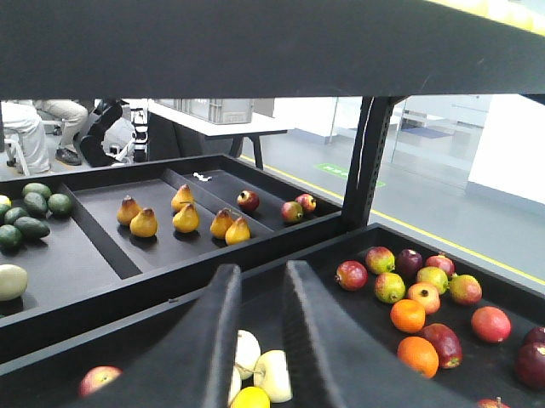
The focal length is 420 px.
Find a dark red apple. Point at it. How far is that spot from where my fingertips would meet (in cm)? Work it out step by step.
Where the fingertips would meet: at (266, 292), depth ≈ 12.0 cm
Dark red apple: at (351, 276), depth ≈ 105.8 cm
Ahead = object depth - fingertip depth = 105.8 - 12.0 = 93.8 cm
Right of the fingertips ≈ 21.5 cm
Down from the fingertips ≈ 19.3 cm
Total distance = sqrt(ahead^2 + right^2 + down^2) = sqrt(93.8^2 + 21.5^2 + 19.3^2) = 98.1 cm
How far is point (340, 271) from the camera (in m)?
1.084
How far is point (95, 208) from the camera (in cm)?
134.8
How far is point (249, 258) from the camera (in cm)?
111.8
